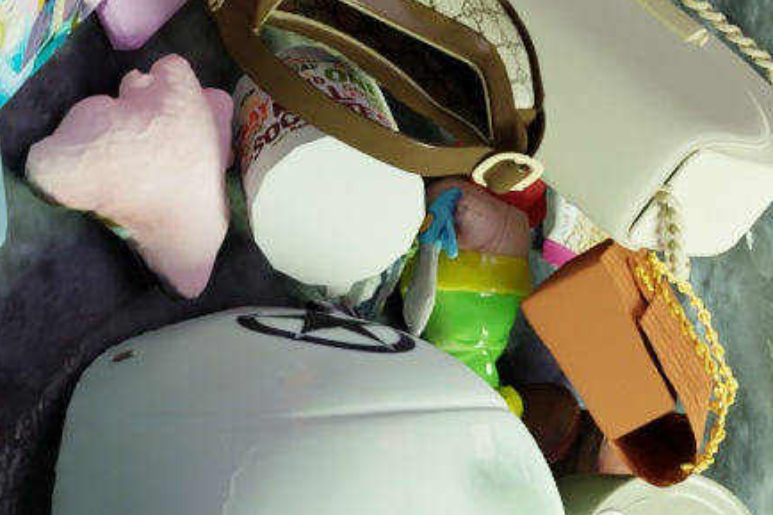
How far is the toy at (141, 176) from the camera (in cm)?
69.5
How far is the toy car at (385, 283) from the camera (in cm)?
80.0
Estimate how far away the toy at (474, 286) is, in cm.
82.6
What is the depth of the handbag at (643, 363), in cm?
82.4
